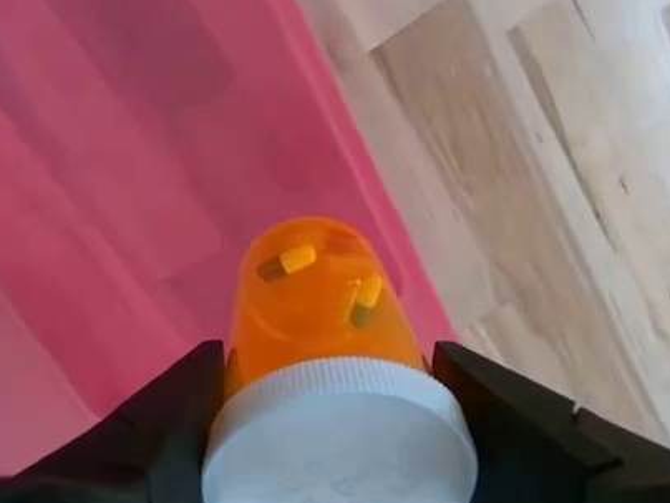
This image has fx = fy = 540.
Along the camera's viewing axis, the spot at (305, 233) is 130 mm out.
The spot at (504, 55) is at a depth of 203 mm.
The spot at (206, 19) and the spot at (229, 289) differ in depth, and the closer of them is the spot at (206, 19).
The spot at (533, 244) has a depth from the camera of 228 mm.
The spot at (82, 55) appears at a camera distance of 200 mm.
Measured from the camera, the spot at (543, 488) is 69 mm away.
